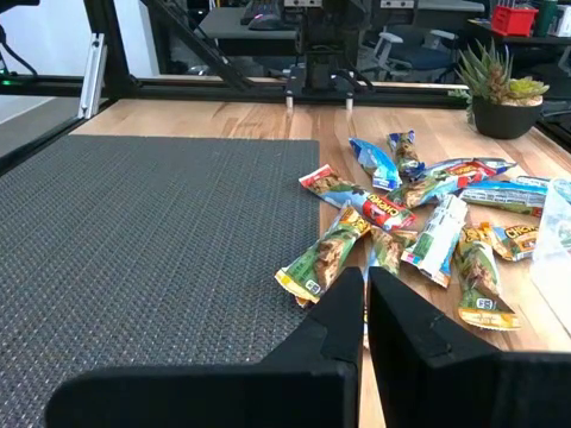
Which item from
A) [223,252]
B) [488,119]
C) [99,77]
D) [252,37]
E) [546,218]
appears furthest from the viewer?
[252,37]

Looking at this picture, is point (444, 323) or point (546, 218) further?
point (546, 218)

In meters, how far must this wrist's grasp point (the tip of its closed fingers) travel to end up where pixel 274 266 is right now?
0.22

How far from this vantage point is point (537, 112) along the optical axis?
0.53m

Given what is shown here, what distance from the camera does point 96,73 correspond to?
2.174 ft

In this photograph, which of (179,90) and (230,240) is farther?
(179,90)

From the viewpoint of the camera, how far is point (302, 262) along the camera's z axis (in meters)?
0.30

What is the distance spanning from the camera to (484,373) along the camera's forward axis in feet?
0.13

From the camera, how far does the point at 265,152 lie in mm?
523

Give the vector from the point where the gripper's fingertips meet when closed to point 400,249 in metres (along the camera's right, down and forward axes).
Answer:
(0.076, 0.011, 0.212)

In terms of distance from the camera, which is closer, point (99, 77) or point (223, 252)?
point (223, 252)

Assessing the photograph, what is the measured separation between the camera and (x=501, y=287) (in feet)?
0.97

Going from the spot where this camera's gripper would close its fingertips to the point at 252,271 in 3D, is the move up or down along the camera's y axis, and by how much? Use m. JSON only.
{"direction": "down", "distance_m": 0.028}

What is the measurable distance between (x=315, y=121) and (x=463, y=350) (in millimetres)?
597

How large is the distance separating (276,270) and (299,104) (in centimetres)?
46.1

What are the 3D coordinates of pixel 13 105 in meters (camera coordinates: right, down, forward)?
(-0.472, -0.190, 0.721)

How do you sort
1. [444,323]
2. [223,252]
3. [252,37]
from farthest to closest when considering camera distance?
[252,37] > [223,252] > [444,323]

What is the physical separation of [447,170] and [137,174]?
35.8 cm

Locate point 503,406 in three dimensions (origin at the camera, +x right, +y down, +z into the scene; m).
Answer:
(0.021, 0.019, 0.036)

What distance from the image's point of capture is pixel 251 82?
2.430 ft

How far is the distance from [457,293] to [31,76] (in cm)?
85.4

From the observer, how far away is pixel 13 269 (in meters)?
0.33

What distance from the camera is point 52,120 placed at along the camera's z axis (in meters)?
0.65

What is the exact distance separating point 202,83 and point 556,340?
701 mm

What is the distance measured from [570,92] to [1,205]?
350.7 centimetres

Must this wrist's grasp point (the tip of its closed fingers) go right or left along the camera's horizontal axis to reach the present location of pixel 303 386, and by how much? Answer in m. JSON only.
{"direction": "left", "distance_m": 0.020}

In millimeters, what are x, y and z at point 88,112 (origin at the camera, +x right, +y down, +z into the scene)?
(-313, -163, 651)
